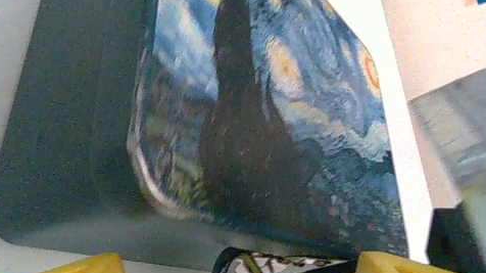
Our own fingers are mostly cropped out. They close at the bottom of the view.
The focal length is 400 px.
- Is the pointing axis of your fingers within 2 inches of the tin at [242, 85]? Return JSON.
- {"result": true}
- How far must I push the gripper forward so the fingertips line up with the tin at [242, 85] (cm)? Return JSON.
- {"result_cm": 4.5}
